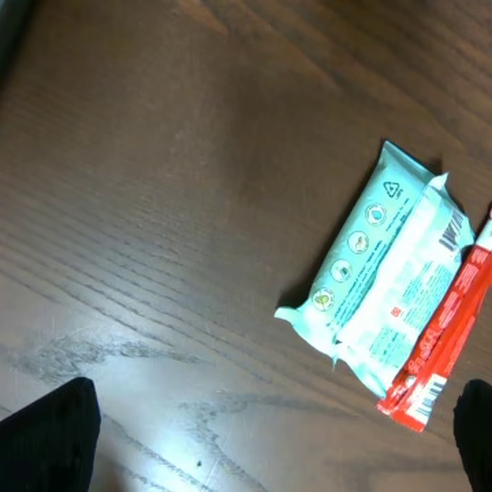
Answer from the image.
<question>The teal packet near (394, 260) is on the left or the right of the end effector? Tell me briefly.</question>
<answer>Right, judging by the image.</answer>
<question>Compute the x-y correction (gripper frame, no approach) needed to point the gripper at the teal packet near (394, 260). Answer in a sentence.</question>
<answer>Shift 6.9 centimetres to the right and 4.6 centimetres down.</answer>
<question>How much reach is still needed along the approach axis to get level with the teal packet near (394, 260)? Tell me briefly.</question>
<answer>15.4 centimetres more.</answer>
